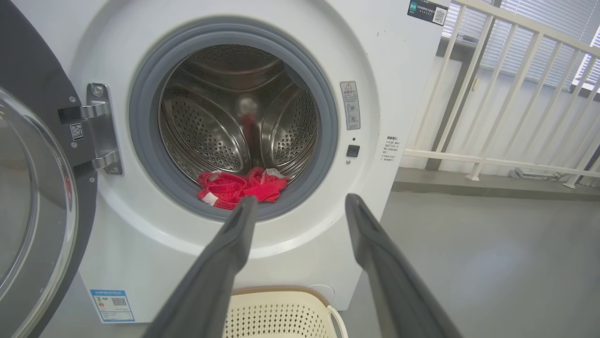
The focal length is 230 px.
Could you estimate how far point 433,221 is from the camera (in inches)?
45.76

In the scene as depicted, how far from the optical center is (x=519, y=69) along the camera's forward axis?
1.309m

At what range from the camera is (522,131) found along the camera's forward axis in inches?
60.93

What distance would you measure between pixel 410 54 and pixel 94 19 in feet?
1.419

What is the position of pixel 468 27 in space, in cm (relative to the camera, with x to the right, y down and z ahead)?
(91.7, -84.5, 119.8)

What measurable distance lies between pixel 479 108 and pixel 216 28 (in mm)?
1705

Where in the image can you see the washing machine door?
(28, 211)

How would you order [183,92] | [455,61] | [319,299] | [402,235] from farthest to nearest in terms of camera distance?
[455,61] > [402,235] > [183,92] > [319,299]

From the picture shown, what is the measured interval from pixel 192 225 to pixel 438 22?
53.3cm

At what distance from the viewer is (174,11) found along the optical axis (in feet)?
0.939

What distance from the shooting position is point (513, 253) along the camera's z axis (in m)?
1.000

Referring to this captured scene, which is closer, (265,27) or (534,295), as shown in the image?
(265,27)

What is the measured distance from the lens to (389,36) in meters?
0.329

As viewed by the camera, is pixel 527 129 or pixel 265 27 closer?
pixel 265 27

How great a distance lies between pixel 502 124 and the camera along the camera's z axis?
4.788 ft

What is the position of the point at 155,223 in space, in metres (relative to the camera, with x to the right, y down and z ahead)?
(-0.266, 0.077, 0.412)

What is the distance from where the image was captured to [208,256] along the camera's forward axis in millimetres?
74

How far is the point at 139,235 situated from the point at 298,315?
38.0cm
